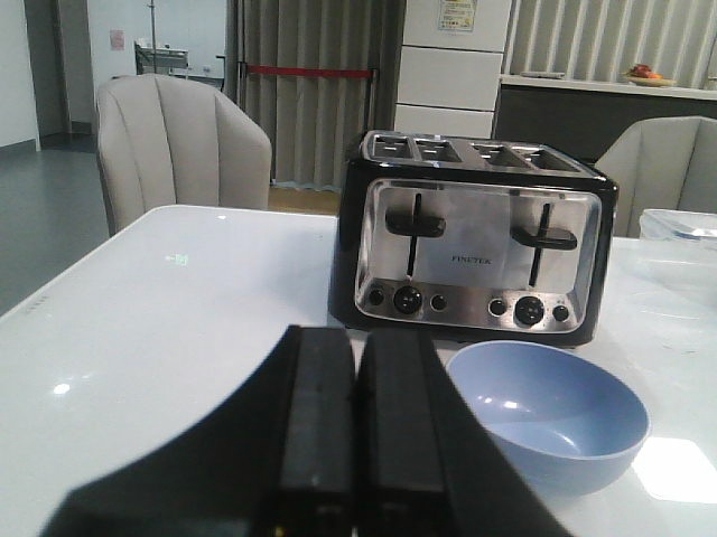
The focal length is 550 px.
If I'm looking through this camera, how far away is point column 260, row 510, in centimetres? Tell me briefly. Looks like 6.3 cm.
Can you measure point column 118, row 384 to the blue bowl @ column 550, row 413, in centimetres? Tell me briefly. ~33.9 cm
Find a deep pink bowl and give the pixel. The camera can't see the deep pink bowl from here.
